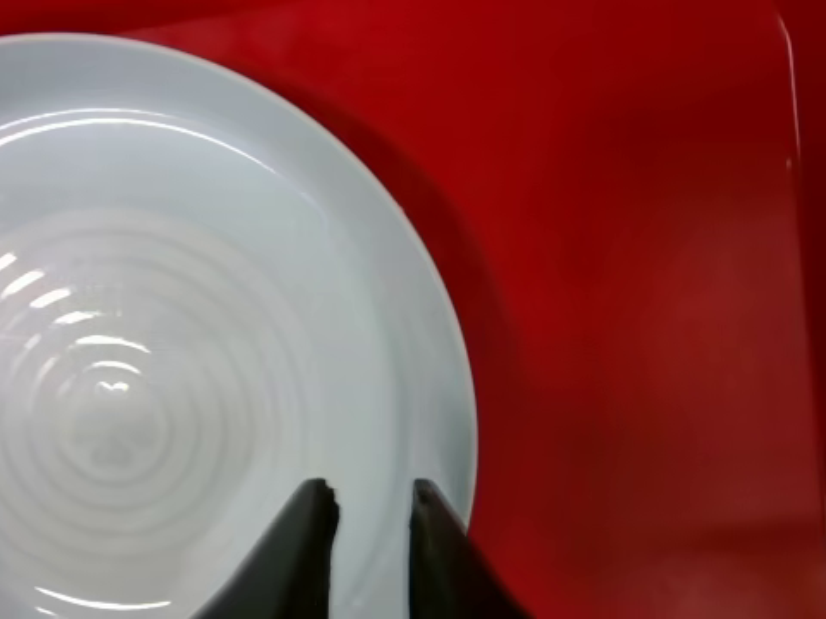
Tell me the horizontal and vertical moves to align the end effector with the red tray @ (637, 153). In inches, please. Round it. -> I'd say 3 in to the right and 2 in up.
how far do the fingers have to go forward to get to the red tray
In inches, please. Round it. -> Still 3 in.
